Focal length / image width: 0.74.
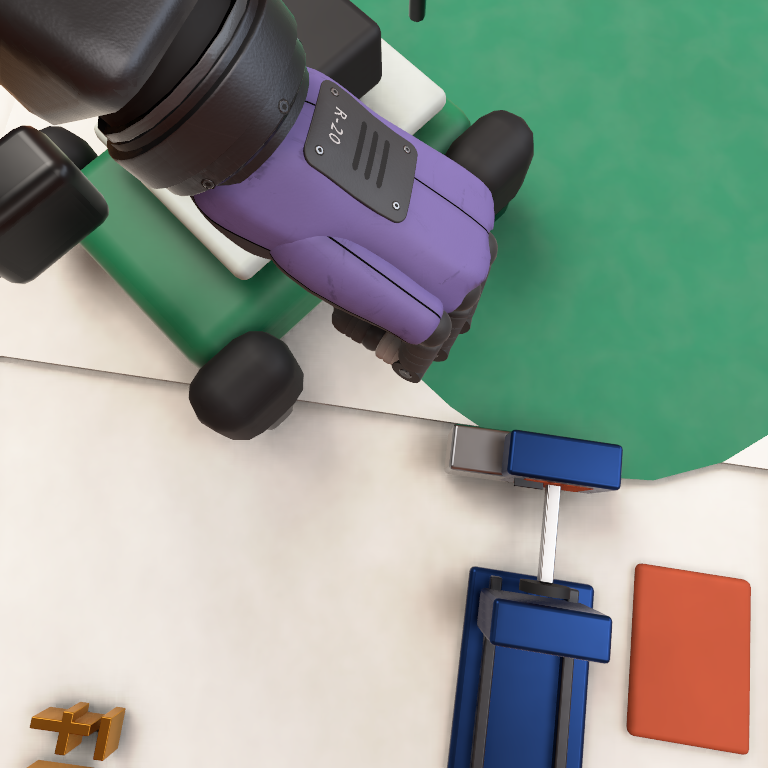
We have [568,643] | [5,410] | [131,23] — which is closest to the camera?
[131,23]

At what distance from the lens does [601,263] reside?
0.570m

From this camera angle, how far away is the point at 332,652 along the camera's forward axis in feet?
1.646

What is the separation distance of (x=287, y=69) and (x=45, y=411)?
51.1cm

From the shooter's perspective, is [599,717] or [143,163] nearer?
[143,163]

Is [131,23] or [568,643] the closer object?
[131,23]

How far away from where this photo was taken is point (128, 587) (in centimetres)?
51.6

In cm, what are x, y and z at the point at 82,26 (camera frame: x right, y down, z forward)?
(-6.5, -7.7, 12.4)

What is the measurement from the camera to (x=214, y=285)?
45.4 cm

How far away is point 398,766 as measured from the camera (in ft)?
1.578

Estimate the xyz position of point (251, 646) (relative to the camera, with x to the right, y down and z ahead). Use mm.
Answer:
(-116, 230, 504)

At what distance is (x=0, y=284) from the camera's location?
1.889 ft

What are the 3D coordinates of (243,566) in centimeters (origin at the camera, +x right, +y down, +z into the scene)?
(-12.7, 16.5, 51.9)

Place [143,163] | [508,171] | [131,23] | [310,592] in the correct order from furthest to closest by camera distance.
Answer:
1. [310,592]
2. [508,171]
3. [143,163]
4. [131,23]

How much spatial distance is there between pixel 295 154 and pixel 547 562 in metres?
0.398

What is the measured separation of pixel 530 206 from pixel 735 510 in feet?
1.139

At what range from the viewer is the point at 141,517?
530mm

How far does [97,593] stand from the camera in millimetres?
516

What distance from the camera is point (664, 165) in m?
0.593

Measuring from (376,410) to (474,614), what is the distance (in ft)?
0.655

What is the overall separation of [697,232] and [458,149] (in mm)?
276

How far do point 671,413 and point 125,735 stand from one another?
561mm

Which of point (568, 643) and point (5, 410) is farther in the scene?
point (5, 410)
